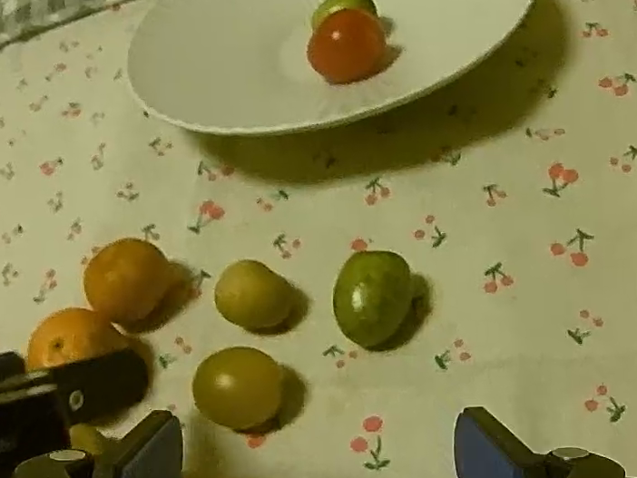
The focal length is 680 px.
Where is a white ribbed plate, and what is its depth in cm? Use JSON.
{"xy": [220, 49], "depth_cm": 35.3}
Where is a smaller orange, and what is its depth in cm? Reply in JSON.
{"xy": [129, 278], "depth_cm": 25.8}
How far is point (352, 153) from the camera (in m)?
0.296
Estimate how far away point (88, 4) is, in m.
0.450
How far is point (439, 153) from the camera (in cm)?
28.3
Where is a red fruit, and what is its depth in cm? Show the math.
Position in the image: (346, 49)
Endpoints: (307, 55), (384, 36)
Span in pixels = sqrt((384 - 307)**2 + (55 - 36)**2) = 79 px
Actual span ~ 3.8 cm
Distance = focal length * actual span / span in pixels = 680 * 3.8 / 79 = 32.7 cm
